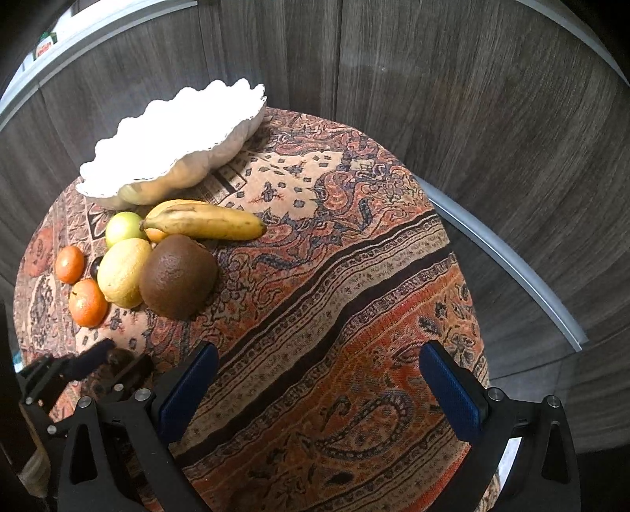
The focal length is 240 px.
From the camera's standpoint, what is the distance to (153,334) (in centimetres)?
16.1

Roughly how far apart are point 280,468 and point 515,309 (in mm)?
413

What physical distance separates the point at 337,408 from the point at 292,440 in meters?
0.045

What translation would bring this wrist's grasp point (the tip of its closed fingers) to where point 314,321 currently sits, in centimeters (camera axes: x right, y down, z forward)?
(-0.3, -0.1, 4.2)

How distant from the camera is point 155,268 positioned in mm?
143

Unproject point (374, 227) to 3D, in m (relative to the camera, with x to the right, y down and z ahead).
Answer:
(0.051, -0.039, 0.213)

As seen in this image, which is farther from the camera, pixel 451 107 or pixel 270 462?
pixel 451 107

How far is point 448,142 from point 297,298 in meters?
0.269

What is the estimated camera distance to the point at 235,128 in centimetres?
19.4

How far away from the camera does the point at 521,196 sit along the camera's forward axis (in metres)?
0.210

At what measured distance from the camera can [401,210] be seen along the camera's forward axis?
224 millimetres

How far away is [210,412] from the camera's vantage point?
0.443 ft

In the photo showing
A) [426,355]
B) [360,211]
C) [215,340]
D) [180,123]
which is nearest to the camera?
[426,355]

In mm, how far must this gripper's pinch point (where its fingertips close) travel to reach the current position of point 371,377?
41

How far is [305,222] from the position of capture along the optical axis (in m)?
0.212

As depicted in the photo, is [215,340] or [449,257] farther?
[449,257]

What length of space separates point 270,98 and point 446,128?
1.198 ft

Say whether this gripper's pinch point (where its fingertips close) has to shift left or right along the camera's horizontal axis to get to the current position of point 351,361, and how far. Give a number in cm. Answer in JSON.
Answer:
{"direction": "right", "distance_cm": 1.9}

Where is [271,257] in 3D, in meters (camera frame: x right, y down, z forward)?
(-0.038, -0.011, 0.197)

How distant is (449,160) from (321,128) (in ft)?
0.587

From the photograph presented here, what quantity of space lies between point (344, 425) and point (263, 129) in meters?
0.349

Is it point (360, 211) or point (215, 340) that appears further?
point (360, 211)

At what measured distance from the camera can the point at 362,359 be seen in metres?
0.140

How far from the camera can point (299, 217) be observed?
0.215 meters

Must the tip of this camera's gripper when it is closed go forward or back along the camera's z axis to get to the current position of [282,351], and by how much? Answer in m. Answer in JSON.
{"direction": "forward", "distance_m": 0.031}

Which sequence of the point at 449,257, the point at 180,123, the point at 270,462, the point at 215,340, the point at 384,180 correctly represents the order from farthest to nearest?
the point at 180,123
the point at 384,180
the point at 449,257
the point at 215,340
the point at 270,462

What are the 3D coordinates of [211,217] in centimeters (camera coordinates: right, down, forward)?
(-8.3, -4.2, 17.4)
